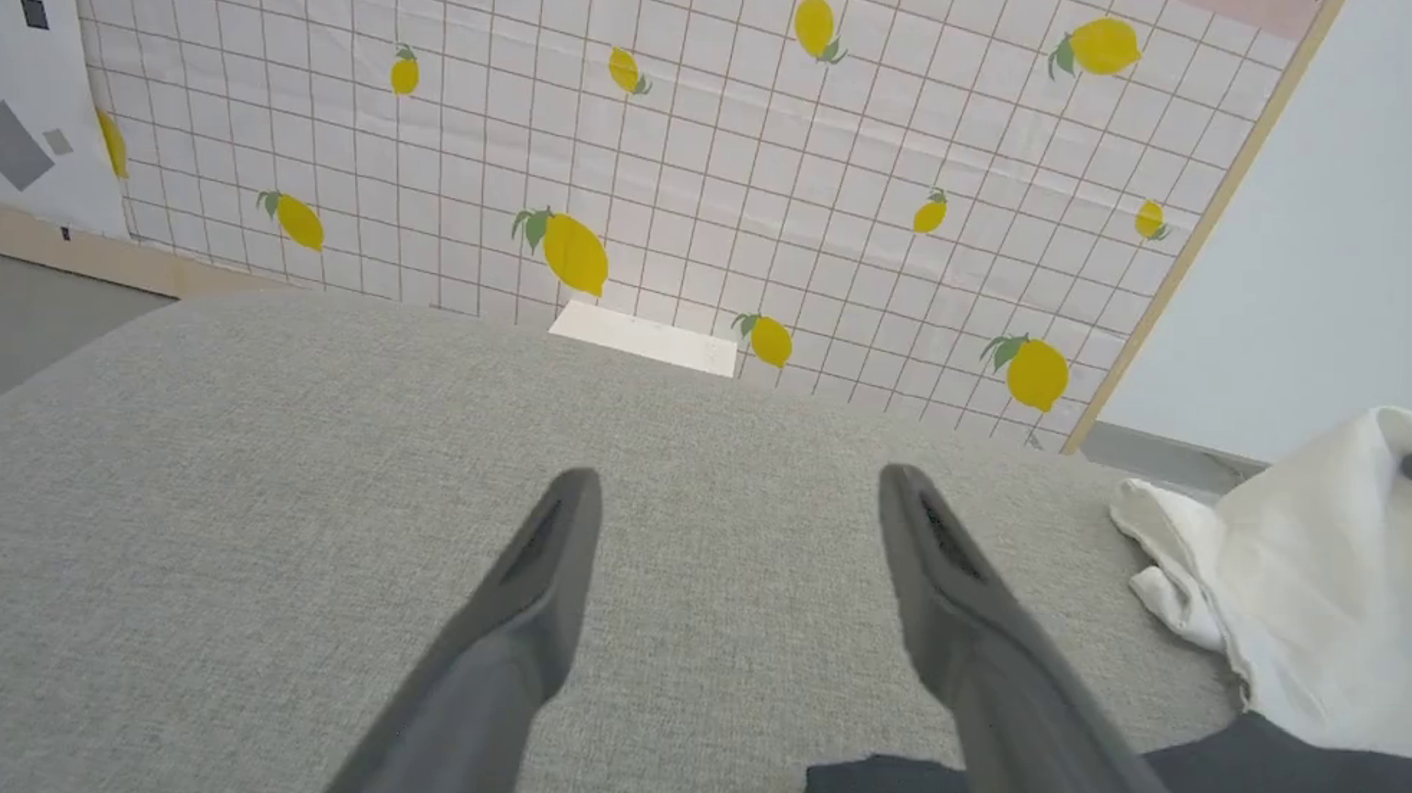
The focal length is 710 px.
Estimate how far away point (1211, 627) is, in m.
0.271
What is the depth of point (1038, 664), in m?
0.082
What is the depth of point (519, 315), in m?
0.922
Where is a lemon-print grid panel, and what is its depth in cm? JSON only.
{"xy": [657, 122], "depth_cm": 77.6}
